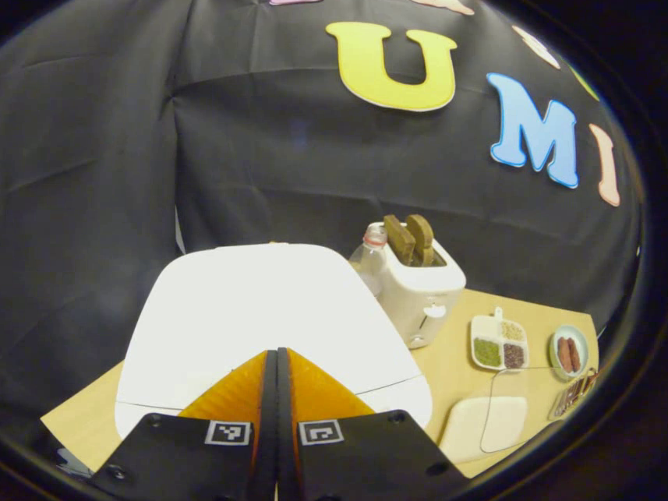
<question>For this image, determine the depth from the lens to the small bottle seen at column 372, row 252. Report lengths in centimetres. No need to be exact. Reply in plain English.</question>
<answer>The range from the camera to the small bottle seen at column 372, row 252 is 39 cm.</answer>
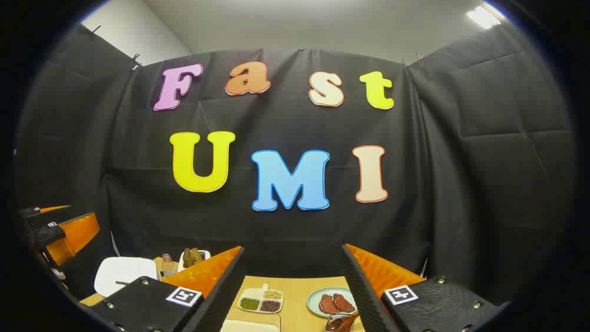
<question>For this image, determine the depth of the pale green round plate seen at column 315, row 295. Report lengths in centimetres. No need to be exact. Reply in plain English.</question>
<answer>The range from the camera to the pale green round plate seen at column 315, row 295 is 53 cm.</answer>
